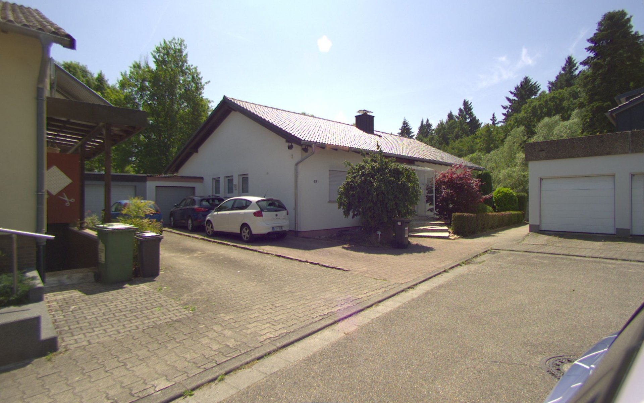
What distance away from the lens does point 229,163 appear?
1735 centimetres

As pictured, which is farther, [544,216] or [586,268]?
[544,216]

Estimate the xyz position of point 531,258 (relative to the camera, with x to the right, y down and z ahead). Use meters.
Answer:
(5.63, 1.54, 8.75)

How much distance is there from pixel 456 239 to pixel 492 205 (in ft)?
35.0

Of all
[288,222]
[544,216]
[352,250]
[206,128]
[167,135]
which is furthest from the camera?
[167,135]

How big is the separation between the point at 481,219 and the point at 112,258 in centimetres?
1442

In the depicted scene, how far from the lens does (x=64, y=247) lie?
41.3 ft

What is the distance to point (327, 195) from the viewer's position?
553 inches

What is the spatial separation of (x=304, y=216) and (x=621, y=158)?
454 inches

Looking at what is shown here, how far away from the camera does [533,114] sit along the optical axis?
6800cm

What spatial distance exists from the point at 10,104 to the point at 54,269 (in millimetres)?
8917

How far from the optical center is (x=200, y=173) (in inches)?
789

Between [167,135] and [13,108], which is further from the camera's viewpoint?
[167,135]

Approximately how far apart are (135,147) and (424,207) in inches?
1019

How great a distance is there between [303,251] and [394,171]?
395 cm

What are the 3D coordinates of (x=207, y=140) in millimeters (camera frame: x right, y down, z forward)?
(-6348, -3188, 19240)

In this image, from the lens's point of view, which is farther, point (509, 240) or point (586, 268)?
point (509, 240)

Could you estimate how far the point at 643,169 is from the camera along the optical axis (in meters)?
11.4

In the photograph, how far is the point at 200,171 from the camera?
20073 mm

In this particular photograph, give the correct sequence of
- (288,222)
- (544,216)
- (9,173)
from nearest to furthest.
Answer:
(9,173), (288,222), (544,216)

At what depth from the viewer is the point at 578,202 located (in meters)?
12.7

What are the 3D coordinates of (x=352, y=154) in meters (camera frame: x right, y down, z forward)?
(1.58, -1.87, 15.13)

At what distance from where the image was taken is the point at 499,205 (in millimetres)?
23766
